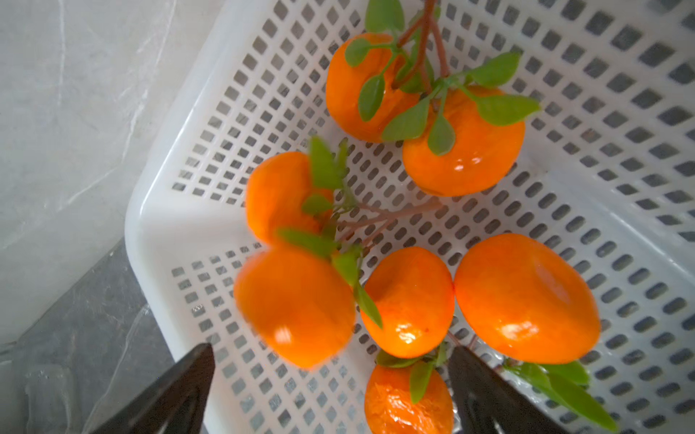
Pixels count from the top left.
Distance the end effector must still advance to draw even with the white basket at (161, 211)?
Roughly 83 mm.
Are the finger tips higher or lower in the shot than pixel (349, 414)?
Higher.
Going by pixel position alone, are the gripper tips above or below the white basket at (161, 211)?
Below.
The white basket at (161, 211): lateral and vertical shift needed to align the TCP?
116 mm to the left and 19 mm up.
